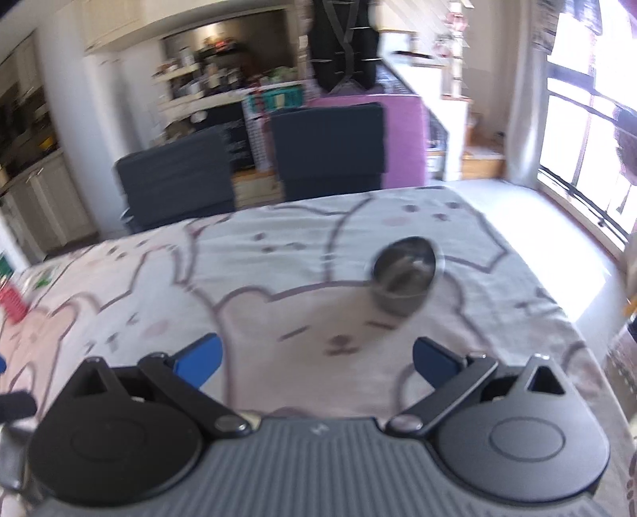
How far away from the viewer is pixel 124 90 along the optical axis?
1.670 meters

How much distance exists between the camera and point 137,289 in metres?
0.425

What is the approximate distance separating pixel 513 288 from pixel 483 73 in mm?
2743

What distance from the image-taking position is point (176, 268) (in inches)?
17.83

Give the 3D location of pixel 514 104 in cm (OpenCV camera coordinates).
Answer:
(165.7, -140.1, 180.9)

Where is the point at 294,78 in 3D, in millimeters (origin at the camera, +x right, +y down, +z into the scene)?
(-164, -1272, 1672)

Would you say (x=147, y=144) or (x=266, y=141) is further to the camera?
(x=147, y=144)

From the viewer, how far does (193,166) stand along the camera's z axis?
0.826 m

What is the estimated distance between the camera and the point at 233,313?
14.62 inches

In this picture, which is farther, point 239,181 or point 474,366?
point 239,181

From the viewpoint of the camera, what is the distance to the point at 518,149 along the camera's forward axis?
194.4 cm

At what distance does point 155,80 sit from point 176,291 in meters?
1.945

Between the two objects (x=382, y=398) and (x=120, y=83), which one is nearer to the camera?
(x=382, y=398)

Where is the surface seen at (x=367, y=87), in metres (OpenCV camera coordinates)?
(0.306, -1.150, 1.592)

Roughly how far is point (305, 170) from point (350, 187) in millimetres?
171

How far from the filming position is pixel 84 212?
1876 mm

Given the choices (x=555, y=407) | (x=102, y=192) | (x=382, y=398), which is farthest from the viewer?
(x=102, y=192)

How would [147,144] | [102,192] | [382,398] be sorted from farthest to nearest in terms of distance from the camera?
[147,144], [102,192], [382,398]

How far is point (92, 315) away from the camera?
387mm

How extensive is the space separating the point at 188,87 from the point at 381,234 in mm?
1899

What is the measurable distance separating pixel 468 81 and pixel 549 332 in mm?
2724

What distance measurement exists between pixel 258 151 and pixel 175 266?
1638 mm

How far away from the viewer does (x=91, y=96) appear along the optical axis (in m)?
1.293
